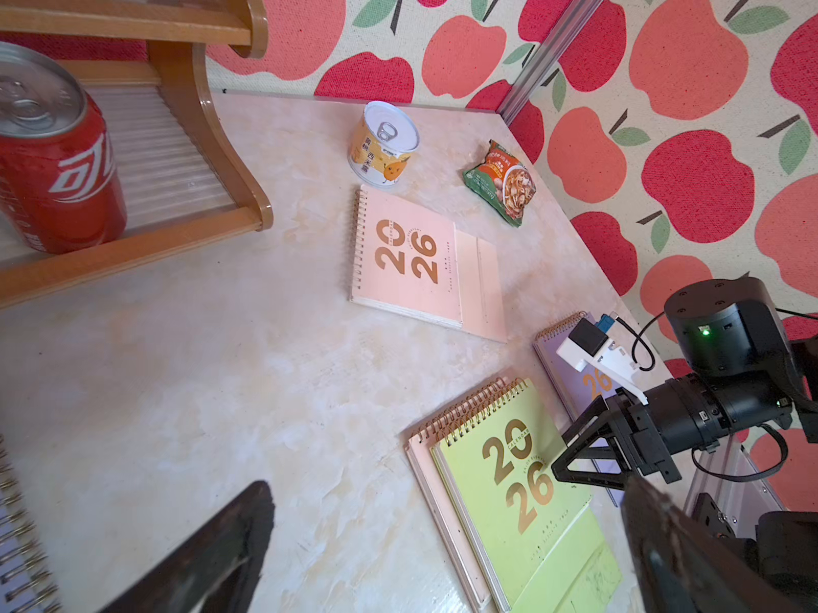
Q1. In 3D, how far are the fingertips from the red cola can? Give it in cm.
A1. About 24.8 cm.

